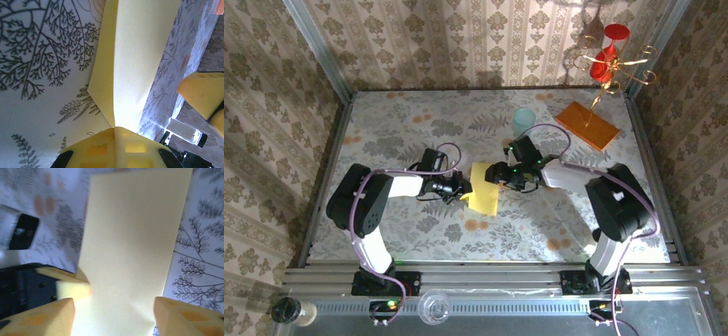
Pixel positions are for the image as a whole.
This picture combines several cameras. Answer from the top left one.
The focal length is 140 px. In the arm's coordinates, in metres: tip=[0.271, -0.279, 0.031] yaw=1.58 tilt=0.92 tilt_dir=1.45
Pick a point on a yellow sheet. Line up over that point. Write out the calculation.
Yellow sheet: pixel (139, 52)
Where the gripper would land: (98, 123)
Error right in the picture ~ 0.049 m
Error up in the picture ~ 0.042 m
Picture right, in the arm's axes = (cos(yaw), sin(yaw)) = (cos(1.58), sin(1.58)) = (-0.009, 1.000)
Picture up, in the arm's axes = (-sin(yaw), cos(yaw)) = (-1.000, -0.009)
Move = error right * picture right + error up * picture up = 0.049 * (-0.009, 1.000) + 0.042 * (-1.000, -0.009) = (-0.042, 0.049) m
Goal = tip + move = (0.271, -0.279) + (-0.042, 0.049) = (0.229, -0.230) m
Length of the move = sqrt((-0.042)**2 + 0.049**2) = 0.065 m
Already lined up (within 0.02 m)? 0.065 >= 0.02, so no
